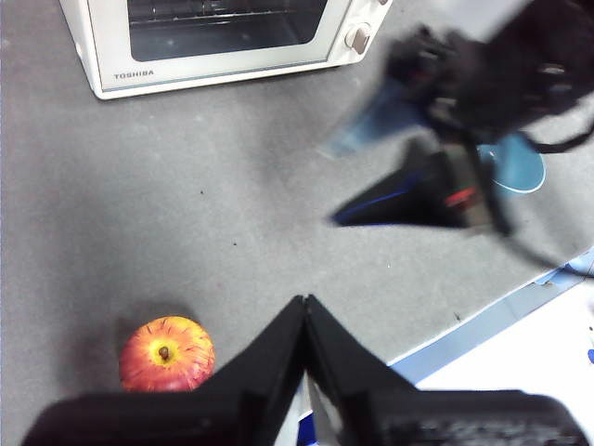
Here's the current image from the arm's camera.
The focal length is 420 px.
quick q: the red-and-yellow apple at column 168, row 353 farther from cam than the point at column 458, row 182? Yes.
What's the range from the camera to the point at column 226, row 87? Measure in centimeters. Approximately 55.3 cm.
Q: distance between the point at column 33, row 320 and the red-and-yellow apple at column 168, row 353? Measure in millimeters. Approximately 134 mm.
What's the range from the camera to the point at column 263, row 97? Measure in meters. Approximately 0.564 m.
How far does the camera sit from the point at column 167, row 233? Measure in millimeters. Approximately 442 mm.
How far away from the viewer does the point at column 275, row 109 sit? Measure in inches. Approximately 22.1 in.
